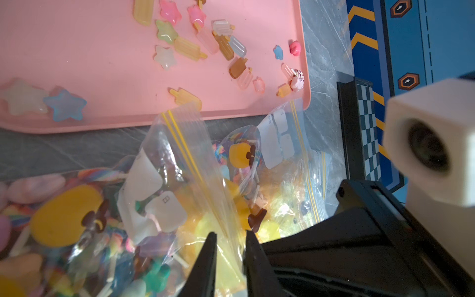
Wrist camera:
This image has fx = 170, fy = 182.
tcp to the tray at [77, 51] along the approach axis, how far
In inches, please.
3.1
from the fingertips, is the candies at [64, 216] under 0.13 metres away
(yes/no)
Yes
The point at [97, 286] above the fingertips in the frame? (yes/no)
No
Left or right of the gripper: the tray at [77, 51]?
left
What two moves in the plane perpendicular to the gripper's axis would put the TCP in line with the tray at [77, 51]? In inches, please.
left: 4.6 / up: 3.6
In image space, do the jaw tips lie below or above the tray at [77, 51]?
Below
